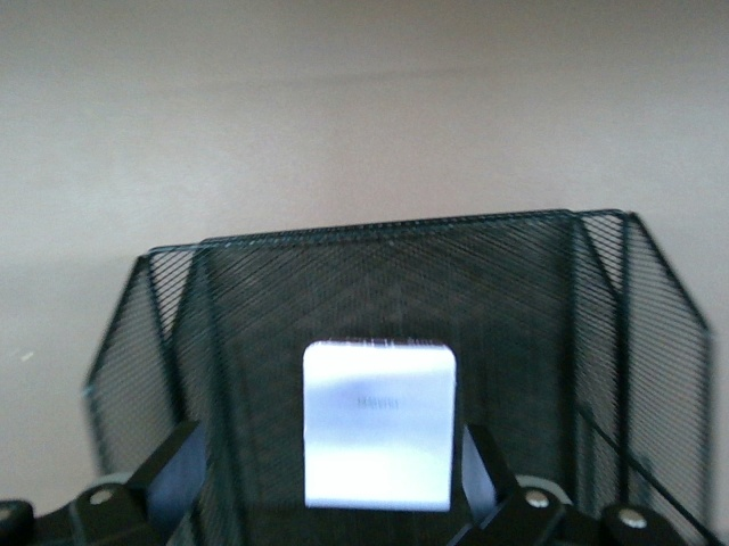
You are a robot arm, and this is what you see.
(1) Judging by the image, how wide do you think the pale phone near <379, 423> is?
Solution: ~0.077 metres
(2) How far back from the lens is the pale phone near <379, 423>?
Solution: ~0.221 metres
